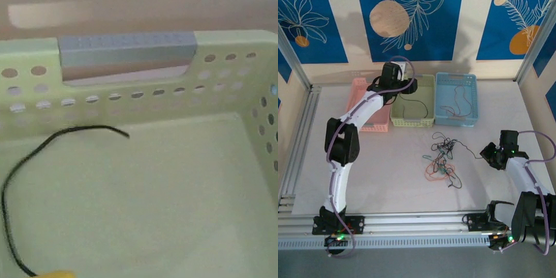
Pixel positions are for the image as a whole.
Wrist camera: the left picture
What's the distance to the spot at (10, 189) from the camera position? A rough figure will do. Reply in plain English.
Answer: It's roughly 0.27 meters from the lens.
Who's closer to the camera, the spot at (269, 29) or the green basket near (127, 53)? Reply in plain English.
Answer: The green basket near (127, 53), it seems.
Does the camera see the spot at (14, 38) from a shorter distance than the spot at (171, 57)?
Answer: No.
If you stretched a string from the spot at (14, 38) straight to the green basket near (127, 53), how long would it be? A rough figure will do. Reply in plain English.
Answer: Looks like 0.09 meters.
